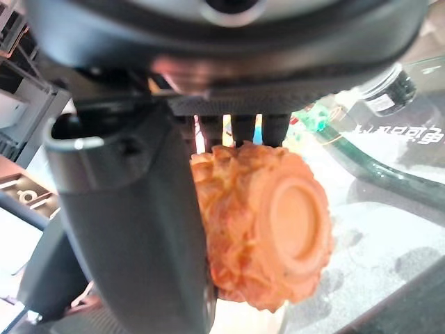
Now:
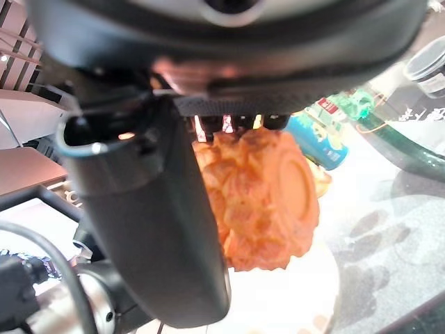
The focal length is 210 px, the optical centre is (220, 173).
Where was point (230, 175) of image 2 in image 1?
moved
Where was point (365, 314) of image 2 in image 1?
[321, 315]
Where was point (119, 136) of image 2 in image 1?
moved
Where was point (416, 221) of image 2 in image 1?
[367, 226]
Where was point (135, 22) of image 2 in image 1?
on the gripper
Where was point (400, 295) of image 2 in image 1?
[353, 296]
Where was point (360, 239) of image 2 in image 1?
hidden
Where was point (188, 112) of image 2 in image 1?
on the gripper
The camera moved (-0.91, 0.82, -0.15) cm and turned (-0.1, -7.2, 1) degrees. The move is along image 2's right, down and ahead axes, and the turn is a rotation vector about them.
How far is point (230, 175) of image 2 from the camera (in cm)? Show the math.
In image 1: it moved, so can't triangulate
Estimated depth ≈ 10.0 cm
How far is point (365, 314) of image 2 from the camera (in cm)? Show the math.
In image 1: (321, 315)
Lens distortion: small
Corrected for the turn = (321, 315) rotated by (0.1, 7.2, -1) degrees = (358, 323)
Disparity in y = 323 - 314 = 9 px, too small to triangulate
Estimated depth ≈ 23.0 cm
